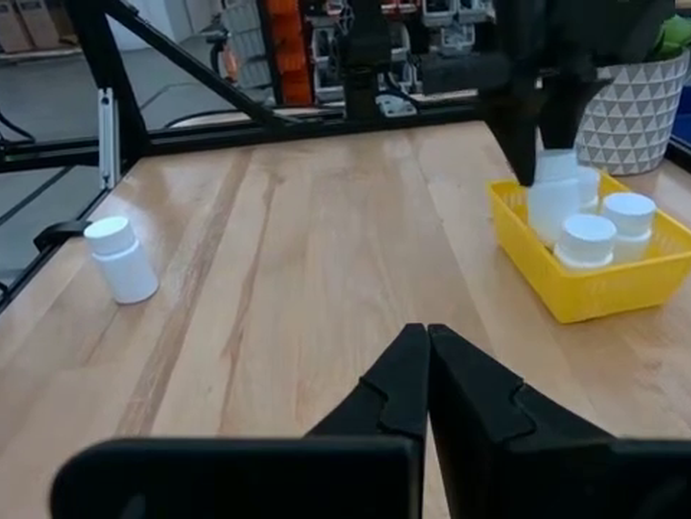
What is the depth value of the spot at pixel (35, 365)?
37.4 centimeters.
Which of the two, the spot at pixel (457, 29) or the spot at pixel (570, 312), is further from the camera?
The spot at pixel (457, 29).
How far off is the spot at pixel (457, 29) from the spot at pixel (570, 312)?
195.9 centimeters.
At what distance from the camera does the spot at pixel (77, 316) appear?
42.1 centimeters.
